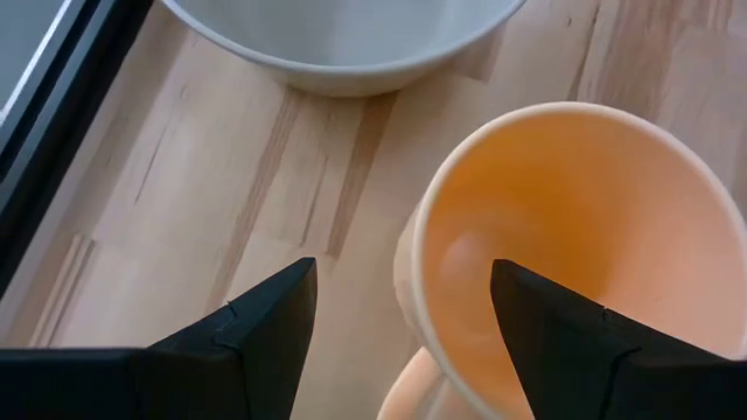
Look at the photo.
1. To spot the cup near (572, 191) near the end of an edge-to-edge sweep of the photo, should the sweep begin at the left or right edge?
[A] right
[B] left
B
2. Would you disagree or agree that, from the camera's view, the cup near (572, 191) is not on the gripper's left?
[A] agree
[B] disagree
A
